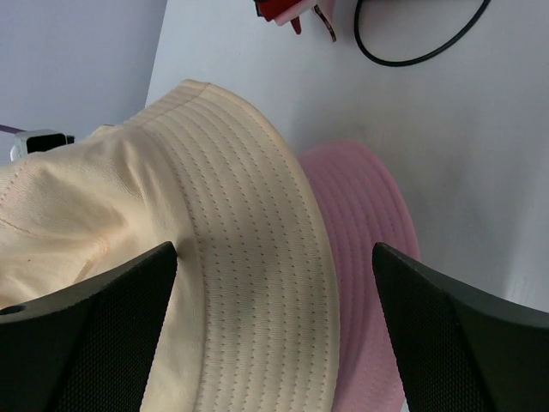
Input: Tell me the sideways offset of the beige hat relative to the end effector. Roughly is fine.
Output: left 0.04 metres
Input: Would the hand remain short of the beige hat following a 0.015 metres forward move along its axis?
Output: yes
